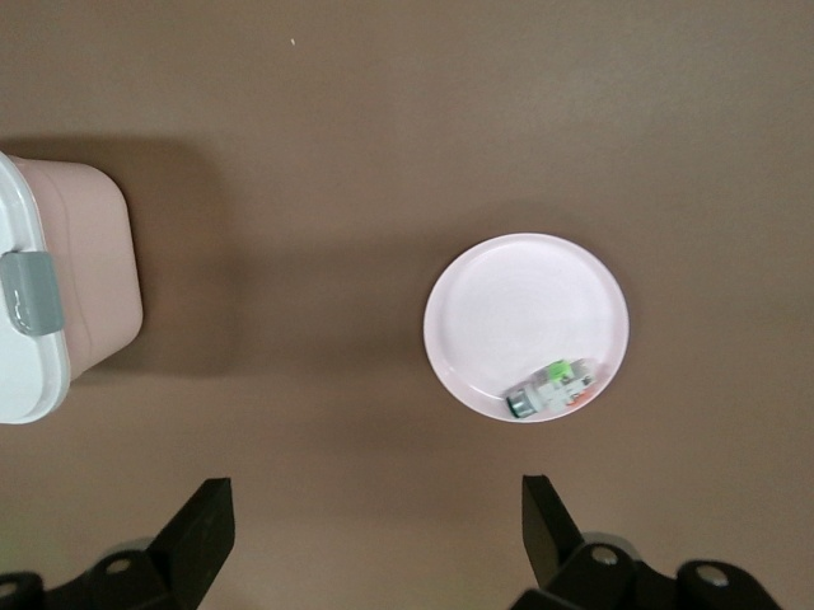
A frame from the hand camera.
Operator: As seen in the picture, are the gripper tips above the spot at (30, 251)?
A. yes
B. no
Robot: B.
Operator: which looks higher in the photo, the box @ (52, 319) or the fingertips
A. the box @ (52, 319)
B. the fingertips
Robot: A.
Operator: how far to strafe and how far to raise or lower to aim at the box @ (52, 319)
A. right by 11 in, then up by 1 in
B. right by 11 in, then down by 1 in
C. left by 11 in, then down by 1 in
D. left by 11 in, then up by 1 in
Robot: D.
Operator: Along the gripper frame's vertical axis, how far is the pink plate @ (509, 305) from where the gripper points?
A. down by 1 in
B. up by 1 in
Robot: B.
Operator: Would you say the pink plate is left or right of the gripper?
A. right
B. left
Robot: A.
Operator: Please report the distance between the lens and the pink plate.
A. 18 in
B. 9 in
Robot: A.
